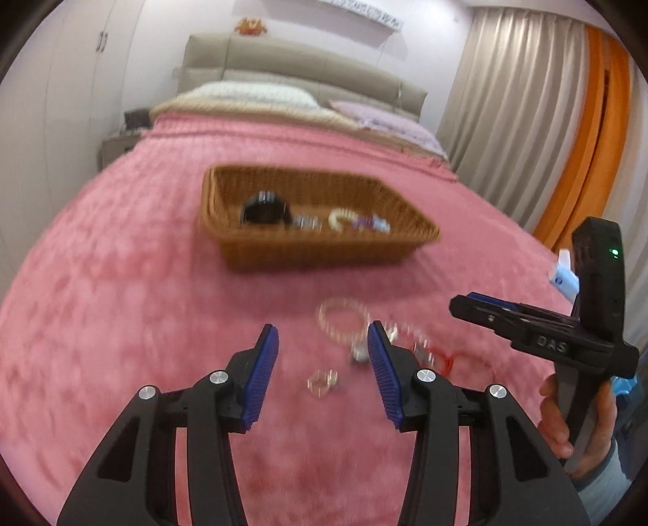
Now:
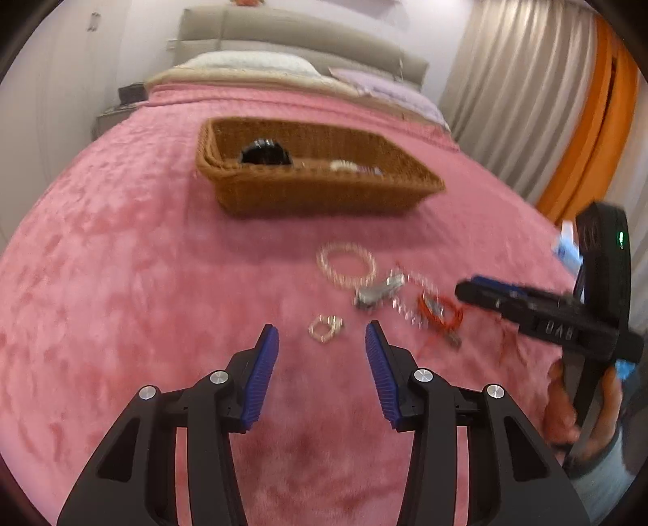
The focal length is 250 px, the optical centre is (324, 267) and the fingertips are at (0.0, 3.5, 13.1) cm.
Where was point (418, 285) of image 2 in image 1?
[411, 338]
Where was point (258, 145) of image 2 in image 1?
[260, 199]
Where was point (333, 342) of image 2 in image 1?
[329, 396]
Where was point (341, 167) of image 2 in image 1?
[339, 218]
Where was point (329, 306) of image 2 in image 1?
[326, 361]
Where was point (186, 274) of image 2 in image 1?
[194, 330]
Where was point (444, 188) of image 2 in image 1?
[439, 236]
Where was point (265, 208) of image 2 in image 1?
[267, 263]
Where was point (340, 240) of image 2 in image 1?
[337, 295]
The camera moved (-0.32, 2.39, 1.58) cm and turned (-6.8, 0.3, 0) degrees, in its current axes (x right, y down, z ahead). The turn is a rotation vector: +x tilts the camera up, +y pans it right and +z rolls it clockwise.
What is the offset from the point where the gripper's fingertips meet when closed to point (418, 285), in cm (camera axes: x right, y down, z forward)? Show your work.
Same point in image 1: (411, 338)
Lens distortion: too large to triangulate
Depth by eye ≈ 22.0 cm
Right of the camera ≈ 8.8 cm
Down from the camera ≈ 1.7 cm
Offset = (right, down, depth) - fingertips = (8.8, 1.7, 22.0) - (0.0, 3.5, 13.1) = (8.8, -1.8, 8.9) cm
Would the fingertips close on that exact spot? no
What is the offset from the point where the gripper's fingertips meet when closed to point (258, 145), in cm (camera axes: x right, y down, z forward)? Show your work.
Same point in image 1: (260, 199)
Lens distortion: too large to triangulate
Depth by eye ≈ 23.2 cm
Right of the camera ≈ -6.8 cm
Down from the camera ≈ -12.8 cm
Offset = (right, down, depth) - fingertips = (-6.8, -12.8, 23.2) - (0.0, 3.5, 13.1) = (-6.8, -16.3, 10.1) cm
Would the fingertips close on that exact spot? no
